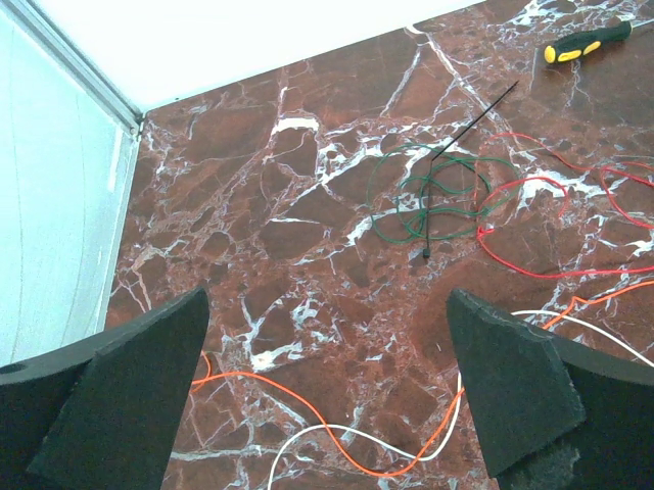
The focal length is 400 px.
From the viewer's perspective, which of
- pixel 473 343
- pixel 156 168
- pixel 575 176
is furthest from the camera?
pixel 156 168

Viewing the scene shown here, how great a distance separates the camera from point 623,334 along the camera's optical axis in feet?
0.957

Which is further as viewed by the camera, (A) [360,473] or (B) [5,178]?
(B) [5,178]

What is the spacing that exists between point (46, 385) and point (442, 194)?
14.50 inches

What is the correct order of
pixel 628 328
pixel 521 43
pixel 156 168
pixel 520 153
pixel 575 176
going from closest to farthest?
1. pixel 628 328
2. pixel 575 176
3. pixel 520 153
4. pixel 521 43
5. pixel 156 168

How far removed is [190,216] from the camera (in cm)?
47.1

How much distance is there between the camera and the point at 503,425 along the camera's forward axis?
0.101 metres

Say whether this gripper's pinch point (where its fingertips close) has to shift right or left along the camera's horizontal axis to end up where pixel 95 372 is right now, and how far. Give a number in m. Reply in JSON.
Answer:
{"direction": "left", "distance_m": 0.040}

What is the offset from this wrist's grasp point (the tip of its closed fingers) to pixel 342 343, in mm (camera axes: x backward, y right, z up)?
(-199, 19, -67)

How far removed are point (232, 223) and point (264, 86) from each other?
217 millimetres

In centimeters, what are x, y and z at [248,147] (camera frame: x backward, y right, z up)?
(-49.7, -9.9, 12.3)

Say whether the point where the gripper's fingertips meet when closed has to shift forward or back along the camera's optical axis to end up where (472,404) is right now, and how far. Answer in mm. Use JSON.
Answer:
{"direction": "back", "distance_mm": 27}

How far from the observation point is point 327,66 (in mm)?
527

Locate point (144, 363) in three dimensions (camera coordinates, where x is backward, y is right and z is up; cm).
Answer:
(-9.9, -4.6, -2.9)

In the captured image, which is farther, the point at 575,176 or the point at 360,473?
the point at 575,176

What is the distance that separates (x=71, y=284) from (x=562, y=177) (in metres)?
0.544

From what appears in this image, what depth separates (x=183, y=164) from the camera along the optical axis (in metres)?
0.518

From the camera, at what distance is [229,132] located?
1.712ft

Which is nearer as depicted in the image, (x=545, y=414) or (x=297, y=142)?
(x=545, y=414)

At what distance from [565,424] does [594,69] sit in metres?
0.457

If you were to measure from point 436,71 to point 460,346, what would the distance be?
419 mm

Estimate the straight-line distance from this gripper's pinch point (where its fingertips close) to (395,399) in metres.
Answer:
0.205

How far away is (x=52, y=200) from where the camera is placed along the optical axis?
1.555 feet

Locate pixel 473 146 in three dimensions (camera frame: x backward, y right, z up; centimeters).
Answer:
(-40.5, 14.8, 10.2)

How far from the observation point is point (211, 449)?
339 mm

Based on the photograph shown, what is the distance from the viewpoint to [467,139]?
0.412 m

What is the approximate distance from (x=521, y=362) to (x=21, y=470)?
0.322 feet
